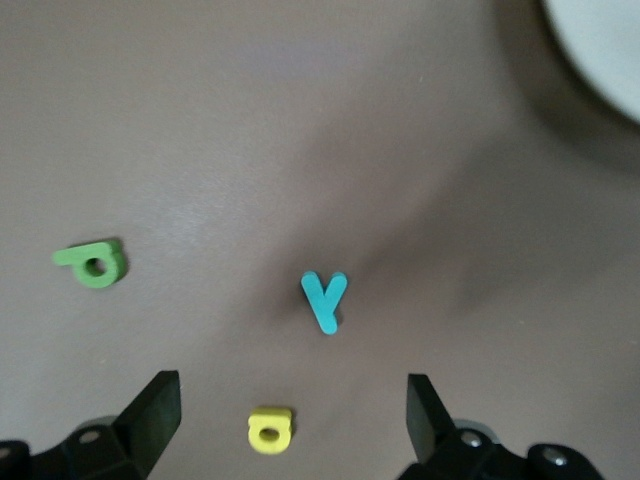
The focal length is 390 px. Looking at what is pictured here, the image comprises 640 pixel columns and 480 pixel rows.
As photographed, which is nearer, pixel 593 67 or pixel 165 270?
pixel 593 67

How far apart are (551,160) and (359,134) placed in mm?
97

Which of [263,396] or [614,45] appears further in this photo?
[263,396]

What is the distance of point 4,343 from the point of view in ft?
0.74

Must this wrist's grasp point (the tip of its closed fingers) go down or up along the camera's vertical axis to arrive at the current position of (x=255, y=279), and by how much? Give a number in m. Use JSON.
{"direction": "up", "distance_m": 0.039}

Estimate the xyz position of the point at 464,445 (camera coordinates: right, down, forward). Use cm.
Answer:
(3.8, 5.4, 10.1)

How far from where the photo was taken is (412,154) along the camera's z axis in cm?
19.4

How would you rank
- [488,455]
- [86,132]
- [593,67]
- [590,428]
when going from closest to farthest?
[488,455] → [593,67] → [86,132] → [590,428]

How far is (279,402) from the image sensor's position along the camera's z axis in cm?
22.5

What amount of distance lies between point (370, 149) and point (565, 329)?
145 millimetres

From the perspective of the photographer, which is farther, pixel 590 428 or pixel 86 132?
pixel 590 428

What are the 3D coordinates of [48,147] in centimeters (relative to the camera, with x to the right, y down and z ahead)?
(-14.4, -4.9, 20.1)

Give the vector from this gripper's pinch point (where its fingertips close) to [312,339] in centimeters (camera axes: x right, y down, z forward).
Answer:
(0.5, -0.5, 5.3)

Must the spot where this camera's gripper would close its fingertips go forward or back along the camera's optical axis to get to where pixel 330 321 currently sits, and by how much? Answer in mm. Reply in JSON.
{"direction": "forward", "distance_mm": 43}

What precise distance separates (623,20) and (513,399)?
0.644 ft

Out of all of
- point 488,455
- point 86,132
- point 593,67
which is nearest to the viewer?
point 488,455

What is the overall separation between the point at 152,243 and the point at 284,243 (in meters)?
0.07

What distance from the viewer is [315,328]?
0.705ft

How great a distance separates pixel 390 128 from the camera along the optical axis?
0.19m

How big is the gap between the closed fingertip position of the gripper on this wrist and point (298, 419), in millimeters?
77

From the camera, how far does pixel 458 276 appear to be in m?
0.21

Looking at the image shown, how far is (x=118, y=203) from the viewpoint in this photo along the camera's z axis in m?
0.20

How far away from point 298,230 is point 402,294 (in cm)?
6.6

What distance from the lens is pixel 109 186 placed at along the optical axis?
0.20 metres

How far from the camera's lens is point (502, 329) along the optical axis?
0.692ft

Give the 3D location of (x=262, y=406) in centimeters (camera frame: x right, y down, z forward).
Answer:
(-3.5, 9.7, 22.6)

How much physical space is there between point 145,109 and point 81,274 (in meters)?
0.09
